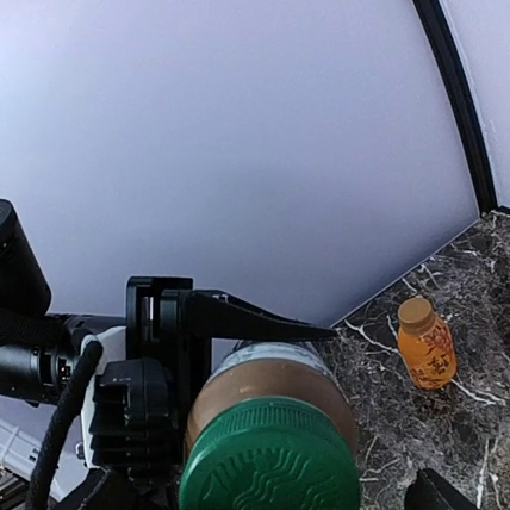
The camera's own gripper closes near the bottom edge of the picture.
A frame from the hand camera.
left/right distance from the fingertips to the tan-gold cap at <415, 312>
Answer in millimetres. 161 millimetres to the right
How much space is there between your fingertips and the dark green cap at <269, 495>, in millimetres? 17 millimetres
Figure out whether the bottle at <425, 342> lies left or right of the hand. Right
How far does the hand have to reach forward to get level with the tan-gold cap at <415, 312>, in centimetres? 30.7 centimetres
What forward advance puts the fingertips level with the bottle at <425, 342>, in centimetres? 29.3 centimetres
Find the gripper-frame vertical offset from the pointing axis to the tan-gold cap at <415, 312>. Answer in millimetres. 120 millimetres down
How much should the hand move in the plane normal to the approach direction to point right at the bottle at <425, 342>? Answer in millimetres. 174 millimetres to the right, 149 millimetres down
